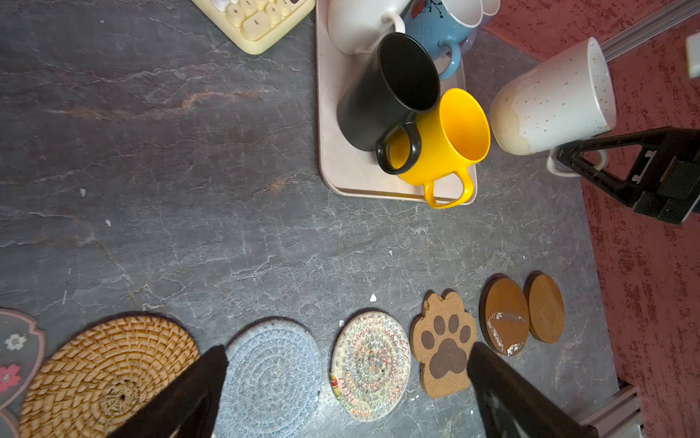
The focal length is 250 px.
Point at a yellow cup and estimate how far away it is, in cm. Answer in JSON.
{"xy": [453, 128], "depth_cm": 31.9}
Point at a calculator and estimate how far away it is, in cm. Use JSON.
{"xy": [253, 22], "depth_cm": 26.5}
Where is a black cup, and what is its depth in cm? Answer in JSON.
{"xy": [395, 78], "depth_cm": 30.1}
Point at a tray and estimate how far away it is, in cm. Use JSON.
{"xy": [353, 175], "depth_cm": 31.5}
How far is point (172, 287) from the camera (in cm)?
21.8
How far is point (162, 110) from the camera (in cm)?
23.6
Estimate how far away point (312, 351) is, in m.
0.256
